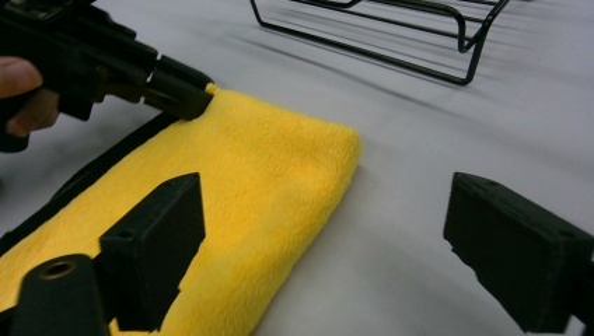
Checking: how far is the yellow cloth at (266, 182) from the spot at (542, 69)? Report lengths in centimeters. 18.3 cm or so.
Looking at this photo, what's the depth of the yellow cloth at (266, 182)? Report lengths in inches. Looks like 6.2 in.
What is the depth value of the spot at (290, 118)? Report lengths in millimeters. 163 mm.
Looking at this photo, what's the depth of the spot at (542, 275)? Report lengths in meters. 0.063 m, roughly.
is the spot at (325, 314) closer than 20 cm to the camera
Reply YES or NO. YES
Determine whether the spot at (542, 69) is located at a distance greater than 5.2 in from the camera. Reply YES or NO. YES
